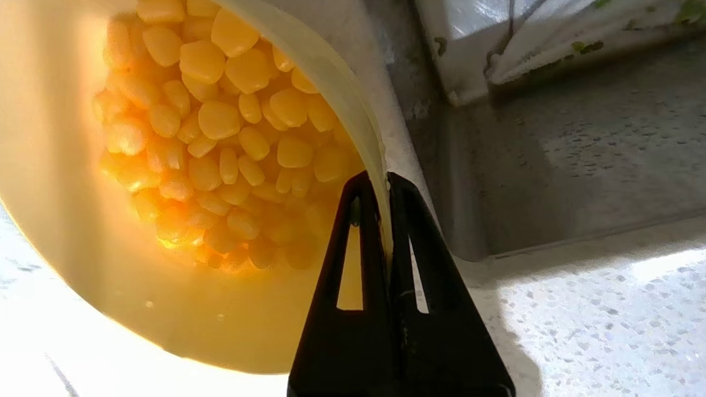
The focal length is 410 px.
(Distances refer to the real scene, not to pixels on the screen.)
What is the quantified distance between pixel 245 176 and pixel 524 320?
5.35 inches

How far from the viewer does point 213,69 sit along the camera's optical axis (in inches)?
5.56

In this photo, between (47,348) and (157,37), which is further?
(47,348)

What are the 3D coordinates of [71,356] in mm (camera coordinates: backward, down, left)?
(-267, 106, 188)

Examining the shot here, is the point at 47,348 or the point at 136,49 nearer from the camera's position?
the point at 136,49

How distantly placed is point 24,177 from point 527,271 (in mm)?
204

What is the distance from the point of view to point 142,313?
172mm

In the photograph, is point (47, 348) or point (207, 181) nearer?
point (207, 181)

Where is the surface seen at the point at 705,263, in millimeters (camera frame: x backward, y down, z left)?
(-163, 26, -138)

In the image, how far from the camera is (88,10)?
0.131 metres

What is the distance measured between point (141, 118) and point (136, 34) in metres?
0.030

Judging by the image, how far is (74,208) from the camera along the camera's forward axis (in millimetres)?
164

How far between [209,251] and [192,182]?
0.109 feet

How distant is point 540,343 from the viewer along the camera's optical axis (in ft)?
0.612

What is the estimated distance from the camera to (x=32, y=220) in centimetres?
15.4

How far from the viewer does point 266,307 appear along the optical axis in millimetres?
170

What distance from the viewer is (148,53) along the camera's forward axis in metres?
0.145

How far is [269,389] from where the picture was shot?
26.2 centimetres

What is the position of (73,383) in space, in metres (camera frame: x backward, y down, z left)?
(-0.280, 0.130, 0.196)

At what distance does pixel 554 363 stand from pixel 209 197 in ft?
0.556

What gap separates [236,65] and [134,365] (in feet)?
0.741
